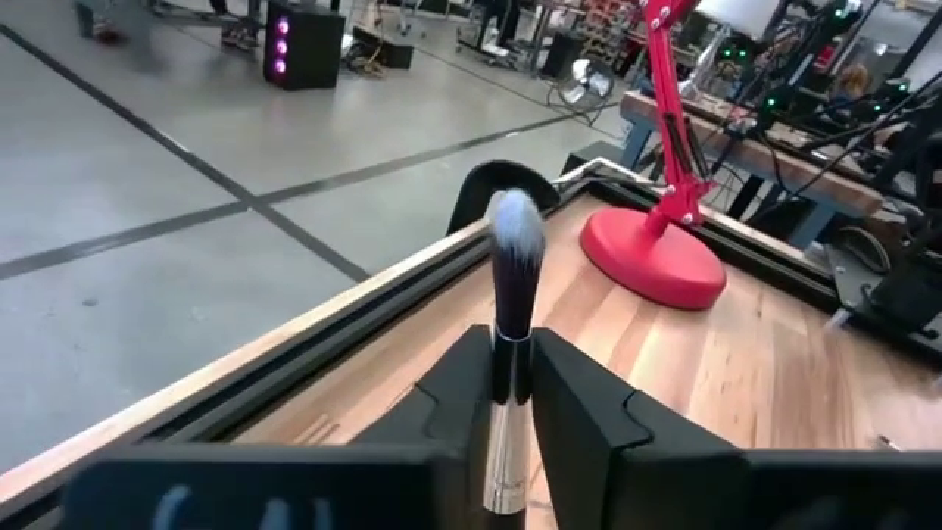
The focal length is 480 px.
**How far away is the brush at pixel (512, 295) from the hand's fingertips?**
2.1 centimetres.

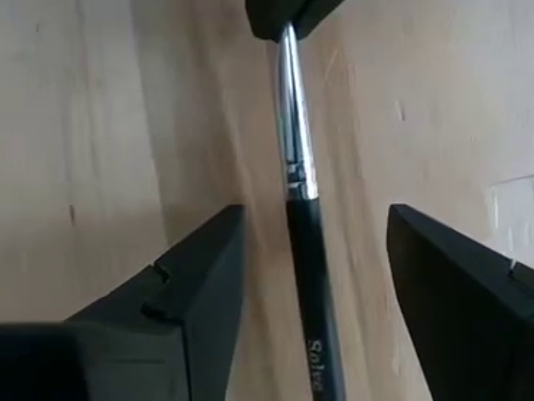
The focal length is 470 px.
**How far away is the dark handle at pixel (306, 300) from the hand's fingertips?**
1.9 centimetres.

